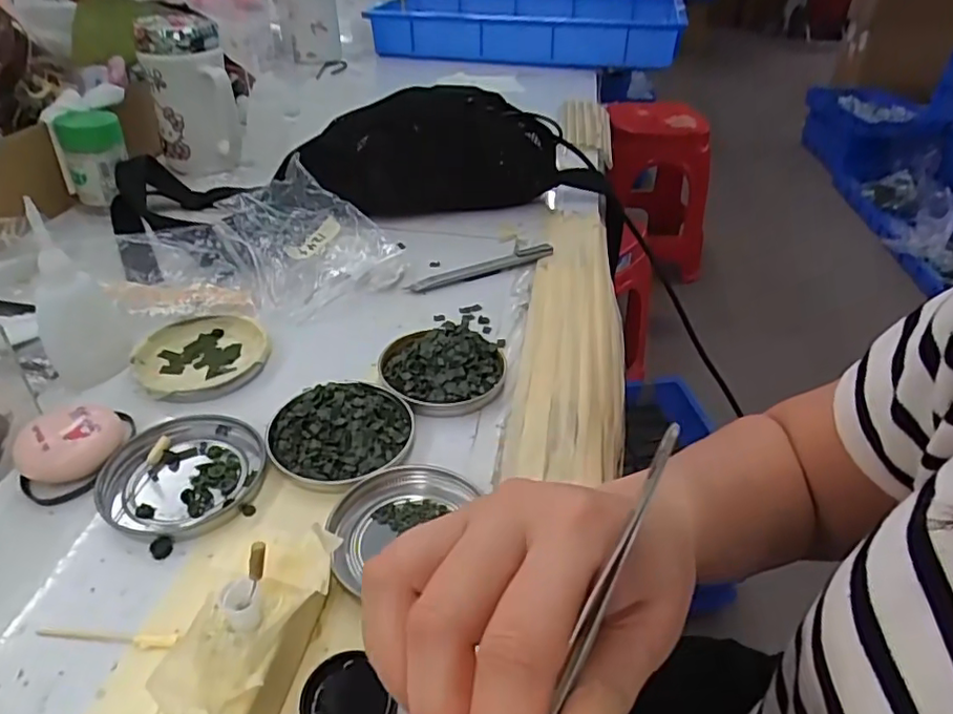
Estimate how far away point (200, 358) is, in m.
0.395
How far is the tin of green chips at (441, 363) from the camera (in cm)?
39.2
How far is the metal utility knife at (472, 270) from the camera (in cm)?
50.5
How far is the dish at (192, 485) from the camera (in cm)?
32.4
